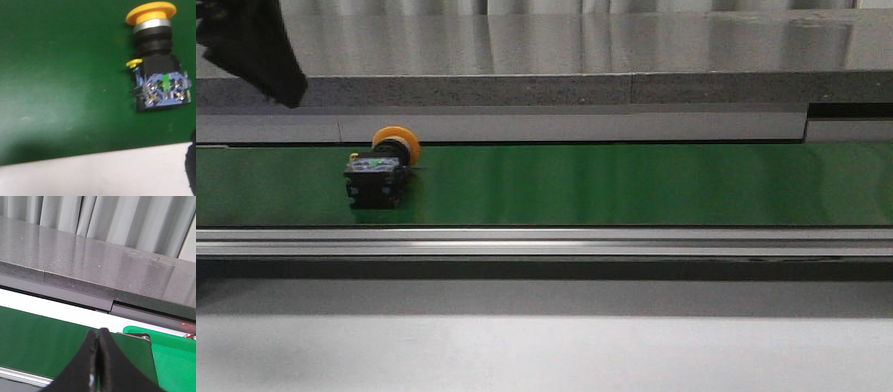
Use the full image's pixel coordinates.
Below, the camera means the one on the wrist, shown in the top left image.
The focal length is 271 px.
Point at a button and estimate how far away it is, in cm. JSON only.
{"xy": [157, 62], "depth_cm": 21.2}
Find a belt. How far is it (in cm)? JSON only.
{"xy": [24, 54], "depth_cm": 21.7}
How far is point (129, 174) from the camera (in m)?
0.266
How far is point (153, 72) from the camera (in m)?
0.211
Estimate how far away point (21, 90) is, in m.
0.211
